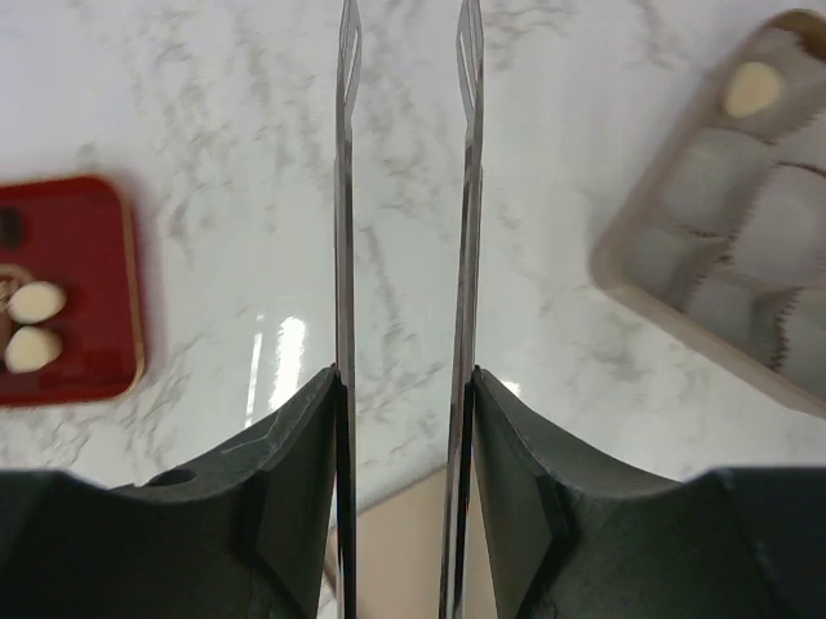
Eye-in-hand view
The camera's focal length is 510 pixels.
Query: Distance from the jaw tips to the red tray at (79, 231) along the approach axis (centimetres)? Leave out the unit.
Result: 21.6
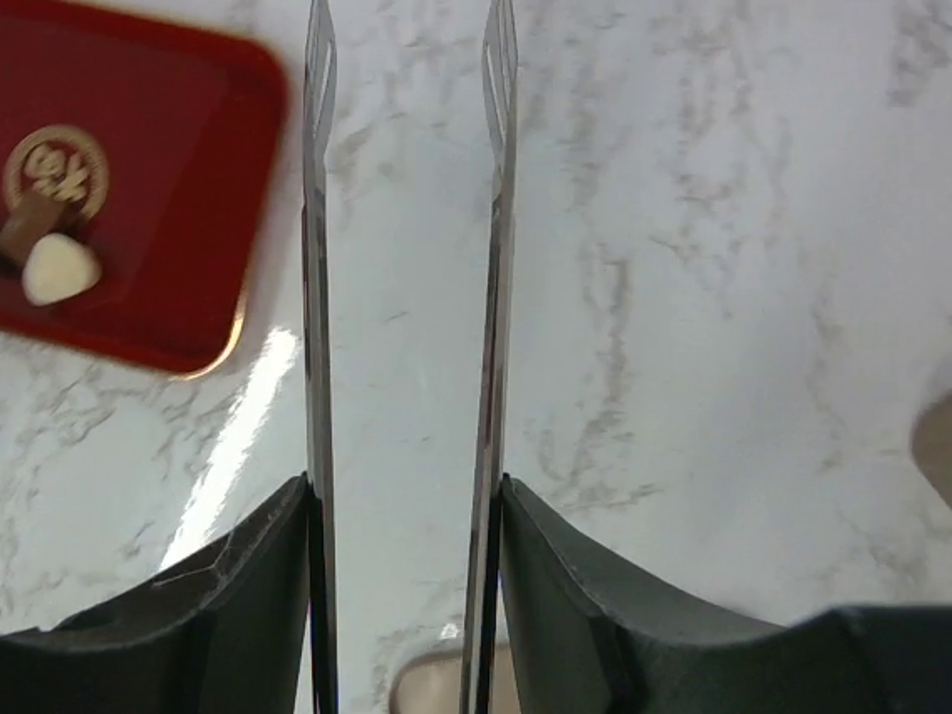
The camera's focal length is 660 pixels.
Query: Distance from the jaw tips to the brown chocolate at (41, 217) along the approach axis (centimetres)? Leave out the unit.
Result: 19.8
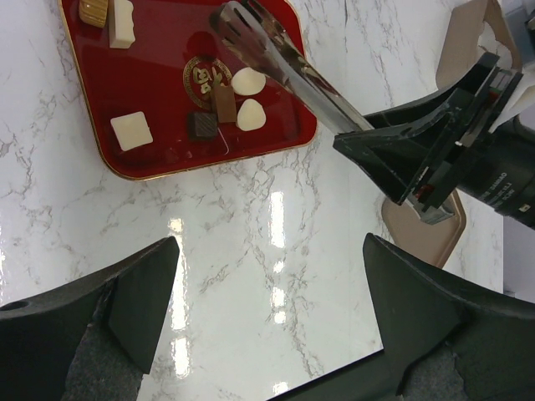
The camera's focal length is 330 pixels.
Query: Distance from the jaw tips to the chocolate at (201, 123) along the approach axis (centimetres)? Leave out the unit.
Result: 17.4
